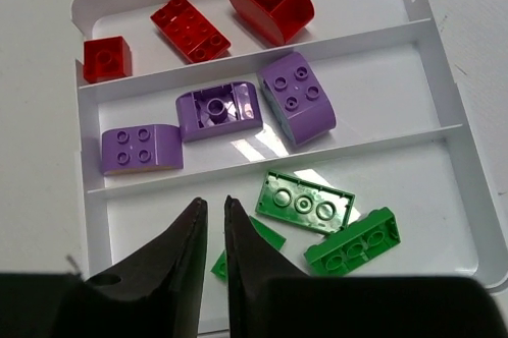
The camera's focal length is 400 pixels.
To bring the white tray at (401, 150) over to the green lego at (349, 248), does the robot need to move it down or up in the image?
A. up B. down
B
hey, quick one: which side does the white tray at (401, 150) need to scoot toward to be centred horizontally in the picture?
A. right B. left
B
